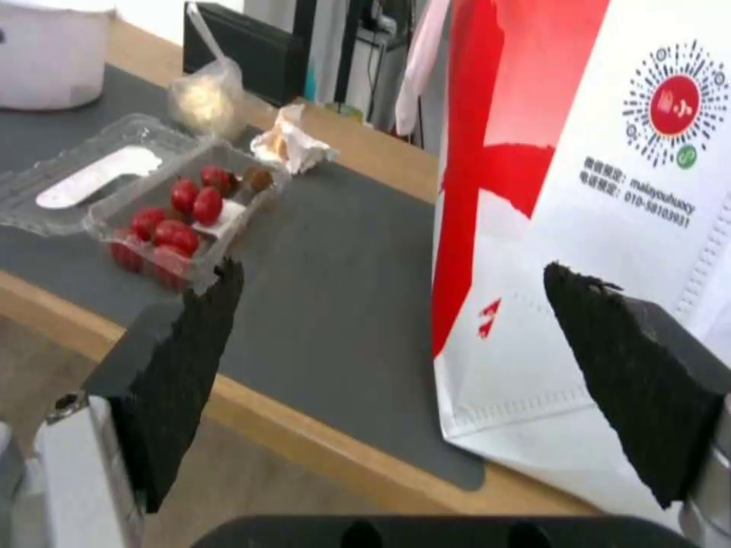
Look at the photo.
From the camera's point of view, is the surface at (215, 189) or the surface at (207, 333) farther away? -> surface at (215, 189)
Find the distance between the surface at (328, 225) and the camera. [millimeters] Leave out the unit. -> 439
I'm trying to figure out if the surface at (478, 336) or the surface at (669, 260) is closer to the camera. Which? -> surface at (669, 260)
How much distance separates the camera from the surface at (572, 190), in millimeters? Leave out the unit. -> 196
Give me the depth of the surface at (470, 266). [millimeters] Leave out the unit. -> 242
